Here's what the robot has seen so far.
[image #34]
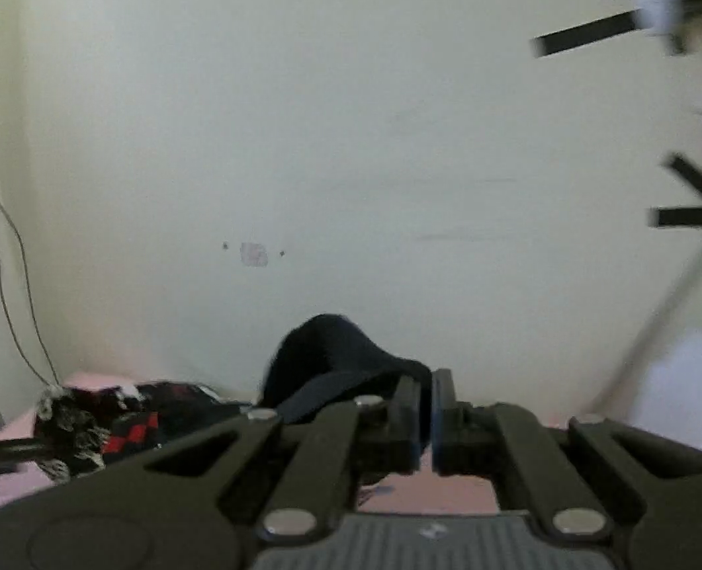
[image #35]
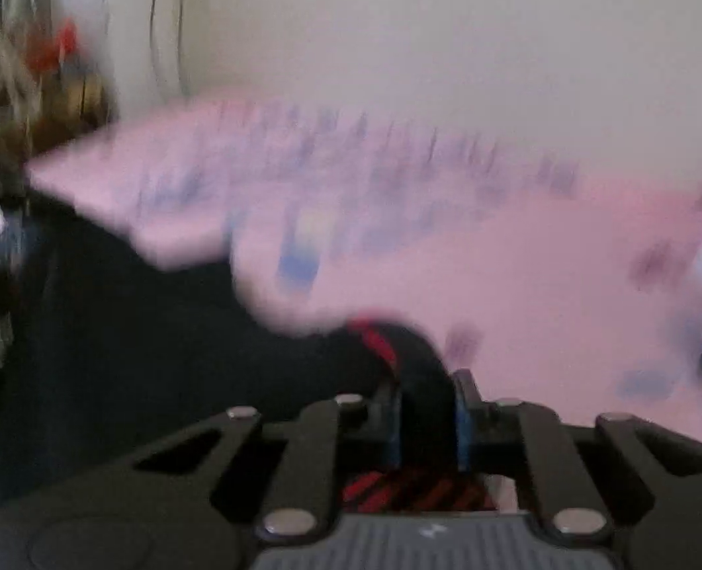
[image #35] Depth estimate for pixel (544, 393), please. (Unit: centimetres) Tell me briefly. It's 28.0 cm away.
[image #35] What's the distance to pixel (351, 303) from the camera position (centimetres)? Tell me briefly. Close to 36.7 cm.
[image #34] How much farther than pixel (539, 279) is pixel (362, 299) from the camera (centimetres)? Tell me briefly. I'd say 8.7 cm.
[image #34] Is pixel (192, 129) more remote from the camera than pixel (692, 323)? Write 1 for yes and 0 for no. 1
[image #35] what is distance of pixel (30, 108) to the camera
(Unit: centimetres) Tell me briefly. Looks like 75.2 cm.
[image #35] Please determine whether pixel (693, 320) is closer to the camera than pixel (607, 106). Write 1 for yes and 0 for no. 1
